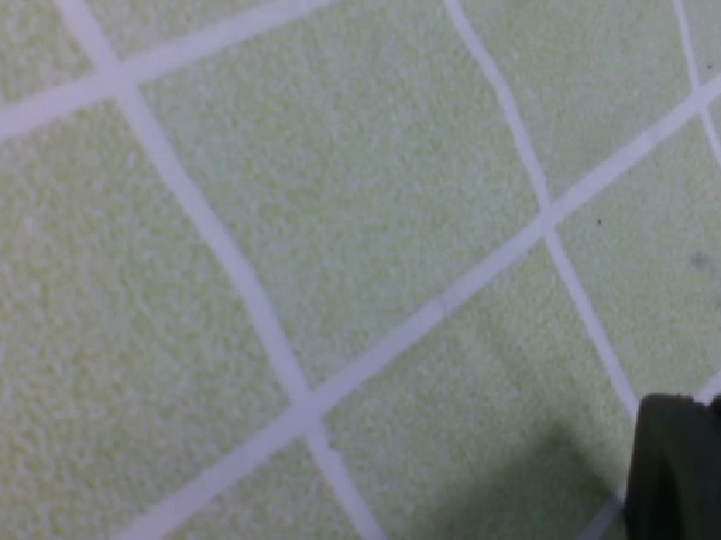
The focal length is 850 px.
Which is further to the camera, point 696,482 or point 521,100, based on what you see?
point 521,100

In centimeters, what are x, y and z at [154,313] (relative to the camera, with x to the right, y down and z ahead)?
(-2.1, 0.5, 8.9)

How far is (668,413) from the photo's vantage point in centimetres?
10.3

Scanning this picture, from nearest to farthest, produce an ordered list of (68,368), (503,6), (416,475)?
(68,368)
(416,475)
(503,6)

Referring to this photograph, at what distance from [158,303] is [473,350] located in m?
0.043

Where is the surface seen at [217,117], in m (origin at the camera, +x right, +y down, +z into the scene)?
(-0.016, -0.017, 0.097)

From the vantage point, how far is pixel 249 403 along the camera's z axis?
0.093 meters

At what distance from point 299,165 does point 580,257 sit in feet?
0.157

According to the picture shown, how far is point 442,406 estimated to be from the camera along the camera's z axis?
10.7 cm

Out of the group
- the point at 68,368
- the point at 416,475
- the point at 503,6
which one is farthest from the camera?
the point at 503,6

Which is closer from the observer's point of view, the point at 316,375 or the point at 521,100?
the point at 316,375

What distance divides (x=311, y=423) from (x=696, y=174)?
0.285 feet

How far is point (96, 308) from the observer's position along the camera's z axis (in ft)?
0.282

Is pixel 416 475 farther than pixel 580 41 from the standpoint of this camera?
No

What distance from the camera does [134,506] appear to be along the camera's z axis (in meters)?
0.085

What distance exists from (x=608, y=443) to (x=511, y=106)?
0.051 meters

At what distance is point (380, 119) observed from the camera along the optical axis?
0.358 feet

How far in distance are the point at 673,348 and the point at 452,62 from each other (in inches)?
2.32

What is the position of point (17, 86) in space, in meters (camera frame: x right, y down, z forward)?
(-0.034, -0.018, 0.087)

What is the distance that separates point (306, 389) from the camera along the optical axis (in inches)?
3.82

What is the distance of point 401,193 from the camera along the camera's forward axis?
109 mm

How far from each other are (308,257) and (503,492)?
0.041 metres

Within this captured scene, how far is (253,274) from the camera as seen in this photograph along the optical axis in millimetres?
96
